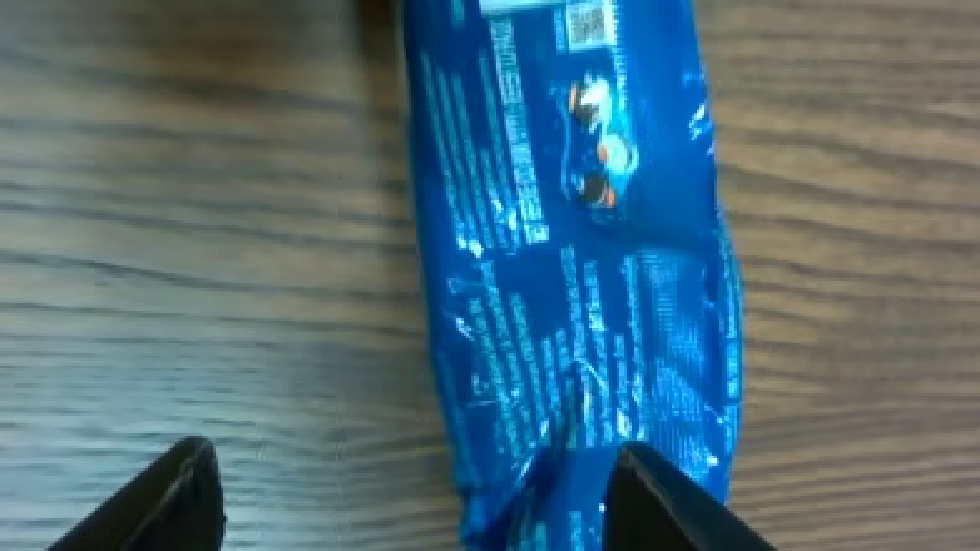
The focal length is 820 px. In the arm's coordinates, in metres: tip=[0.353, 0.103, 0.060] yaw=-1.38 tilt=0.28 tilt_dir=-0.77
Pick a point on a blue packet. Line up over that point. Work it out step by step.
Blue packet: pixel (580, 274)
Going straight down, the gripper lands at: (332, 280)
Error right in the image ≈ 0.033 m
Error up in the image ≈ 0.014 m
Image right, in the arm's axes = (cos(yaw), sin(yaw)) = (cos(-1.38), sin(-1.38)) = (0.190, -0.982)
Image up, in the arm's axes = (-sin(yaw), cos(yaw)) = (0.982, 0.190)
Move = error right * image right + error up * image up = 0.033 * (0.190, -0.982) + 0.014 * (0.982, 0.190) = (0.020, -0.030) m
Goal = tip + move = (0.353, 0.103) + (0.020, -0.030) = (0.373, 0.073) m
Distance to move = sqrt(0.020^2 + (-0.030)^2) = 0.036 m
Lined up before moving (within 0.02 m)? 0.036 >= 0.02, so no
